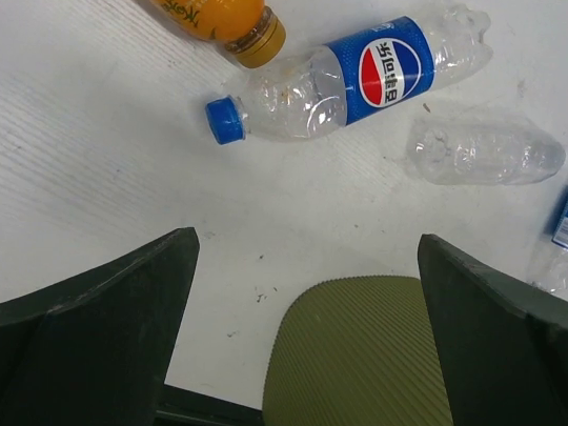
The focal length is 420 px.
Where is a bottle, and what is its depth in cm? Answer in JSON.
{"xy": [308, 94], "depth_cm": 28.5}
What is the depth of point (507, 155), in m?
0.379
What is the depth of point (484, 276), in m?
0.100
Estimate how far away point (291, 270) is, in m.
0.384
